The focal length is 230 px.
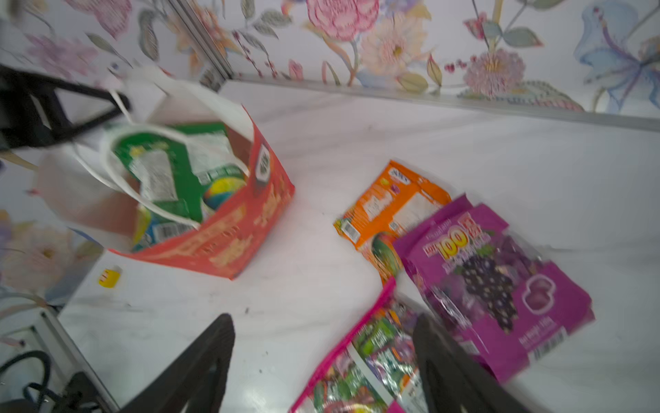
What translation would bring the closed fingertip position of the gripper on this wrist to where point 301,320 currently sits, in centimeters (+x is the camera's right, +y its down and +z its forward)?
(-3.5, 13.3, 27.7)

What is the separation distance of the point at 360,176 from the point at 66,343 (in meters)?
0.693

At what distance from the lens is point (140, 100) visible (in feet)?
0.873

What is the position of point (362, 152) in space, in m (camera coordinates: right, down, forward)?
(0.083, -0.088, 0.474)

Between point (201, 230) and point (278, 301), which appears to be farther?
point (278, 301)

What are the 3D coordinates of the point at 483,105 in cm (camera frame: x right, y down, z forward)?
(32.1, -17.2, 45.8)

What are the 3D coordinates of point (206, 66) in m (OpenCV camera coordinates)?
(-0.356, -0.377, 0.711)

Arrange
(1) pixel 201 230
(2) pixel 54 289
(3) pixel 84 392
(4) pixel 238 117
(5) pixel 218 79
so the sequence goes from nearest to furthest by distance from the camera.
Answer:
(1) pixel 201 230 → (4) pixel 238 117 → (3) pixel 84 392 → (2) pixel 54 289 → (5) pixel 218 79

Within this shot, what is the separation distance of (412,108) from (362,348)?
1.399ft

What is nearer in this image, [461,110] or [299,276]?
[299,276]

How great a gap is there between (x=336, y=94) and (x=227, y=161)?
1.217 feet

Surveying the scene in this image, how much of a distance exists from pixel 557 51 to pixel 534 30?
5.3 centimetres

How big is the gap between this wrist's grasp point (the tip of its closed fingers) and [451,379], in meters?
0.046

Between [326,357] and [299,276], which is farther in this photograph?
[299,276]

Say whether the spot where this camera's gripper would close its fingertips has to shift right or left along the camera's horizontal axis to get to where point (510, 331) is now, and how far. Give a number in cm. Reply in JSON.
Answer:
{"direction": "right", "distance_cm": 19.9}

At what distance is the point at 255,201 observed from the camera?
0.940 feet

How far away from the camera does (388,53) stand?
0.479 meters

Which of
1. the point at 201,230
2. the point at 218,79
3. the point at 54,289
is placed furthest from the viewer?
the point at 218,79

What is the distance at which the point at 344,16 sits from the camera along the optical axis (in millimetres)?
456

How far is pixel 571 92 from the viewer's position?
401mm

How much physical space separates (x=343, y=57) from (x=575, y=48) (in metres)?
0.393

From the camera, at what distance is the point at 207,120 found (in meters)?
0.309

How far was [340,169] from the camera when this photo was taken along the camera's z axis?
47.3cm

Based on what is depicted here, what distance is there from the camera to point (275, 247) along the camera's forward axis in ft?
1.444

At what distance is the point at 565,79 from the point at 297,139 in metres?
0.500

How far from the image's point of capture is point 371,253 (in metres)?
0.360

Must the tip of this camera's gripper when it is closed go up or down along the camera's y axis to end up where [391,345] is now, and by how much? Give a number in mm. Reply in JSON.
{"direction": "down", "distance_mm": 122}
